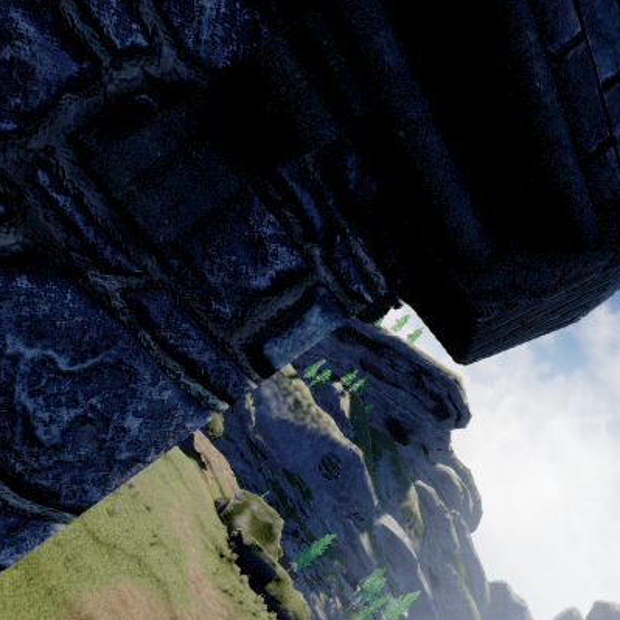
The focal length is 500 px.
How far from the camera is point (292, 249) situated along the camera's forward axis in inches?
81.5

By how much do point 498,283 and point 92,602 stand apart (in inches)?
1046

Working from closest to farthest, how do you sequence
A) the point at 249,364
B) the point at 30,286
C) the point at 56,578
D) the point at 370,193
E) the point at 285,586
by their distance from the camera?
the point at 30,286 → the point at 370,193 → the point at 249,364 → the point at 56,578 → the point at 285,586

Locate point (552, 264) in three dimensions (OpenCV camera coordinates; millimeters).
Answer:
(910, -165, 1774)

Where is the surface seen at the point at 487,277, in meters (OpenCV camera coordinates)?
(0.67, -0.12, 1.81)

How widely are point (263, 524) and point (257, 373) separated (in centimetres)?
5755

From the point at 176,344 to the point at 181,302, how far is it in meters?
0.18

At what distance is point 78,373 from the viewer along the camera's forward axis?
6.66ft

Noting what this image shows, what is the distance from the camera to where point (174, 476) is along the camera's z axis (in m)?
50.4

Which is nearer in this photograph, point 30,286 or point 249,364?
point 30,286

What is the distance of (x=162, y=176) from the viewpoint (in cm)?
173

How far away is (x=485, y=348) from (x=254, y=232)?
1.21 metres

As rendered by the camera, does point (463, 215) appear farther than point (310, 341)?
No

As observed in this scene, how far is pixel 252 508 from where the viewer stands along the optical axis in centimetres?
5560

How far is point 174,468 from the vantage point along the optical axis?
52.4 meters

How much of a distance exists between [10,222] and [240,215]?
0.75 m

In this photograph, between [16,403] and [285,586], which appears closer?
[16,403]

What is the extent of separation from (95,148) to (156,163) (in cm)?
25

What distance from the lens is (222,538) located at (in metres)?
47.6

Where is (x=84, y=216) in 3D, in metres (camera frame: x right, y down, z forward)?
(-0.77, -0.31, 1.87)

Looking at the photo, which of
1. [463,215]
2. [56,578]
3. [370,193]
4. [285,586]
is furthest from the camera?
[285,586]

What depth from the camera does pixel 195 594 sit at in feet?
109

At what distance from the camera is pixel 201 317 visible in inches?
81.6
